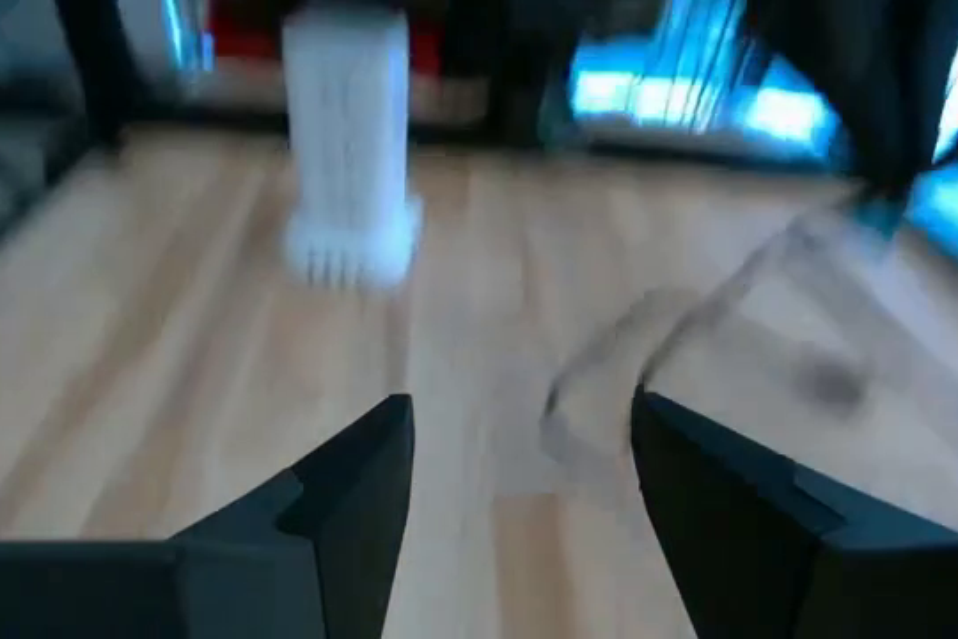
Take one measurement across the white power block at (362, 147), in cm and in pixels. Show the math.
Actual size ~ 6.7 cm
Endpoints: (291, 147), (405, 147)
Apparent size = 405 - 291 = 114 px
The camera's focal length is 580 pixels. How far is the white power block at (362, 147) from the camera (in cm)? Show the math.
Depth = focal length * actual size / apparent size = 580 * 6.7 / 114 = 34.1 cm
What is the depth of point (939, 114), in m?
0.179
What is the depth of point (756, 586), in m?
0.069
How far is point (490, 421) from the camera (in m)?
0.309
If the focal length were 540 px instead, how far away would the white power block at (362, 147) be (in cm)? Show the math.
Depth = focal length * actual size / apparent size = 540 * 6.7 / 114 = 31.7 cm
